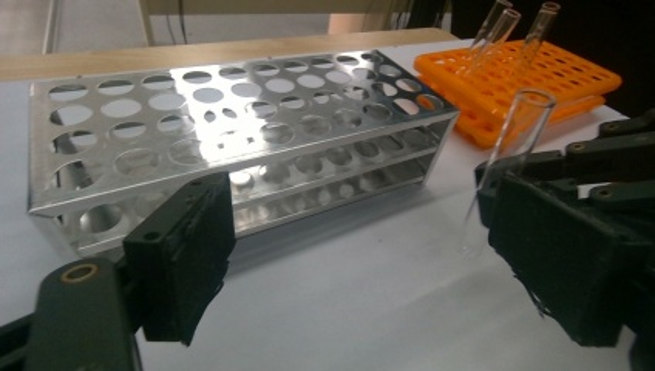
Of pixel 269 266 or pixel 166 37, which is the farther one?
pixel 166 37

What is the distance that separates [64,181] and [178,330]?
0.112 metres

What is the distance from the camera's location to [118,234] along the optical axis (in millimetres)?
162

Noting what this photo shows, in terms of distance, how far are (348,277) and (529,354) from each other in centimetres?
11.1

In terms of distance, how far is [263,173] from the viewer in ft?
0.636

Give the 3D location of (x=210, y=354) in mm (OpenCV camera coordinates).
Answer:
(-59, 85, 168)

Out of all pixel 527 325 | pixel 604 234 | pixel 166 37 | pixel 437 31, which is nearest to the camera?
pixel 604 234

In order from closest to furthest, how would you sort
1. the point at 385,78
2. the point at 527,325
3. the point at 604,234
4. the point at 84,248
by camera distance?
1. the point at 604,234
2. the point at 84,248
3. the point at 527,325
4. the point at 385,78

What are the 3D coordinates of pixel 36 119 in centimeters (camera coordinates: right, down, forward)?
(-14.4, -3.3, 16.5)

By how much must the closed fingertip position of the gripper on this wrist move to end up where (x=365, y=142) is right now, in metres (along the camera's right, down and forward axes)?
(0.016, -0.030, 0.114)

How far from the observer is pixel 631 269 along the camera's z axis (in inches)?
2.43

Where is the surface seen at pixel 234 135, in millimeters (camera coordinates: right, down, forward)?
(-49, -27, 178)

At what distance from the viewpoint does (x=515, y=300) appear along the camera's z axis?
0.706 feet

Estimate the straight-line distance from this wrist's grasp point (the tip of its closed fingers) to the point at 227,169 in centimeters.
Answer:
8.1

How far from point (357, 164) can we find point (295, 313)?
100mm

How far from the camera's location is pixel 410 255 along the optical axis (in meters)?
0.230

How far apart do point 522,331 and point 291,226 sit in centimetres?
15.8

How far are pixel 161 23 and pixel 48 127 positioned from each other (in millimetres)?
1554

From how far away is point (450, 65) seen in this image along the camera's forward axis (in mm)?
355

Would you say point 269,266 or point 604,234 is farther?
point 269,266

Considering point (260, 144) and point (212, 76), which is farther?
point (212, 76)

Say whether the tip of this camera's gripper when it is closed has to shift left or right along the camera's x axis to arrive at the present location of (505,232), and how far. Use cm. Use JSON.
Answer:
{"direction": "right", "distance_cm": 4.1}

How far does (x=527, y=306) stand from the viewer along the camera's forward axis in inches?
8.41

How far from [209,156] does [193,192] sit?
86 millimetres

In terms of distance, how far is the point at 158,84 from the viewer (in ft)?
0.670

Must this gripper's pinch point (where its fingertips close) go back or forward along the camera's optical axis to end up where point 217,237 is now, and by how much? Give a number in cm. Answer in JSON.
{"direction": "back", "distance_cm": 2.5}

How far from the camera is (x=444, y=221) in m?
0.258
